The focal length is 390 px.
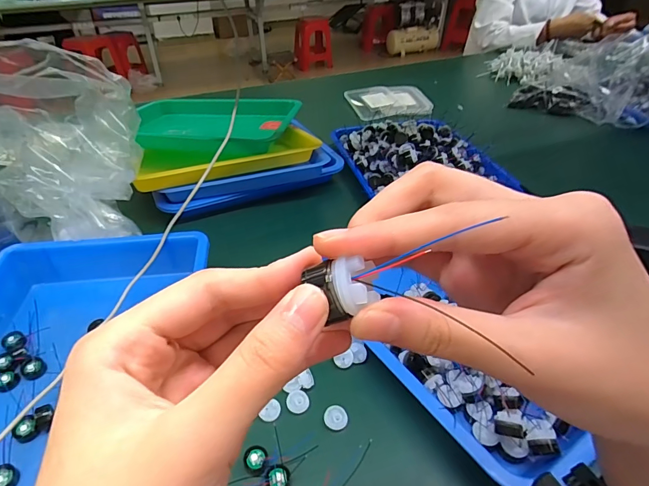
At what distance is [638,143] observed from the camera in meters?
0.905

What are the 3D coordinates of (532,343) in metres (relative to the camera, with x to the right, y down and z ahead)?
(0.062, 0.030, 0.124)

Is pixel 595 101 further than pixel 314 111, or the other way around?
pixel 314 111

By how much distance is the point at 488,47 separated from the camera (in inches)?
57.09

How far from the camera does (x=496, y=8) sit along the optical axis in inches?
54.21

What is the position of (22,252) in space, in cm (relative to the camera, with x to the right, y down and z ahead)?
(-36.6, 1.2, 44.4)

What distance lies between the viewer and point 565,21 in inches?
49.85

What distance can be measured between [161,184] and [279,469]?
1.443 feet

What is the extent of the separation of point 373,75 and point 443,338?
1381 mm

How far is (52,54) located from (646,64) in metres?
1.179

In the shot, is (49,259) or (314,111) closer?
(49,259)

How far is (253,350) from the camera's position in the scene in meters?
0.109

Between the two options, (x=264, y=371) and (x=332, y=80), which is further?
(x=332, y=80)

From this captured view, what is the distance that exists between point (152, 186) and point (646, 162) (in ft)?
3.360

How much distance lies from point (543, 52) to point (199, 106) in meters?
0.979

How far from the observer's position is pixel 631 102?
0.852m

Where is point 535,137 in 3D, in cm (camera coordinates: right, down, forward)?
(52.3, -26.5, 103.1)

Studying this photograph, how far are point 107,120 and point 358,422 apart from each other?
0.431m

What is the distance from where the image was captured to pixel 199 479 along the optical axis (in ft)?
0.309

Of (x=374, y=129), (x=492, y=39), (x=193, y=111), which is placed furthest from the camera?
(x=492, y=39)

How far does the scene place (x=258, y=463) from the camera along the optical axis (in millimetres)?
328

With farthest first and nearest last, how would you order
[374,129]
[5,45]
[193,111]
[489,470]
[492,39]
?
[492,39] > [193,111] > [374,129] > [5,45] > [489,470]

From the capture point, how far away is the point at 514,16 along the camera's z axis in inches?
56.10
